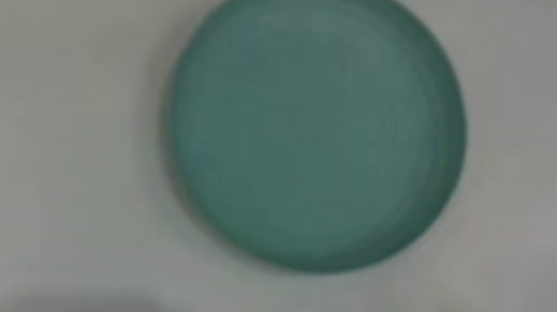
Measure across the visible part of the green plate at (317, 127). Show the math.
True size ≈ 20.7 cm
Opposite edges: (167, 125), (465, 125)
Size in the image = 465 - 167 = 298 px
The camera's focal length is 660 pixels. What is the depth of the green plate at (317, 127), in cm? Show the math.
Depth = focal length × true size / size in the image = 660 × 20.7 / 298 = 45.8 cm
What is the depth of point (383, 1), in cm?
45.8
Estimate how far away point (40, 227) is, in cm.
41.7
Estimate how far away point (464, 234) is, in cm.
45.6
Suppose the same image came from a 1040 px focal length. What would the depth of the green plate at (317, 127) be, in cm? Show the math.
Depth = focal length × true size / size in the image = 1040 × 20.7 / 298 = 72.2 cm
